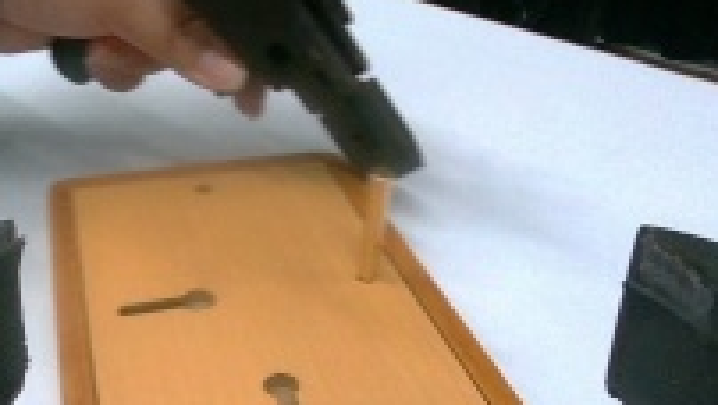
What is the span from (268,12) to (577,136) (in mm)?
209

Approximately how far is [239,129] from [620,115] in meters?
0.204

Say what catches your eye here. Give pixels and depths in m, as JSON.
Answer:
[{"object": "short wooden peg", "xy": [367, 236], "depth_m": 0.261}, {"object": "board", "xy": [289, 342], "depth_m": 0.231}]

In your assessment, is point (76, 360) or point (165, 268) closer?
point (76, 360)

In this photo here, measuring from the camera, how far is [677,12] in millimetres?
1871

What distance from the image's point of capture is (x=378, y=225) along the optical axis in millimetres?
260

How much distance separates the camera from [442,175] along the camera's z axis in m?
0.368

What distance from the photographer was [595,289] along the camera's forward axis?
11.93 inches

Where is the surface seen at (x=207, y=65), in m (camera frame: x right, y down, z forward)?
(-0.055, -0.050, 0.277)

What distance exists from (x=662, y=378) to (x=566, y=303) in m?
0.204

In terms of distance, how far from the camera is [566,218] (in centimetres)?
34.5

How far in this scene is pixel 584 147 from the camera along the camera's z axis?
0.406 m

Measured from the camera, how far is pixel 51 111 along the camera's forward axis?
391mm

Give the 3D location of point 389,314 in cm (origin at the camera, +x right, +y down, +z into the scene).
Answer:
(0.9, 3.5, 24.7)

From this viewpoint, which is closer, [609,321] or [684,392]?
[684,392]

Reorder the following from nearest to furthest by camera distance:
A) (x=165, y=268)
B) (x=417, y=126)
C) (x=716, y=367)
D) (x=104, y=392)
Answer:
(x=716, y=367), (x=104, y=392), (x=165, y=268), (x=417, y=126)

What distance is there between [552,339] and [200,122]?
0.209 meters

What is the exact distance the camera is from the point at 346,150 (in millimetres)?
303
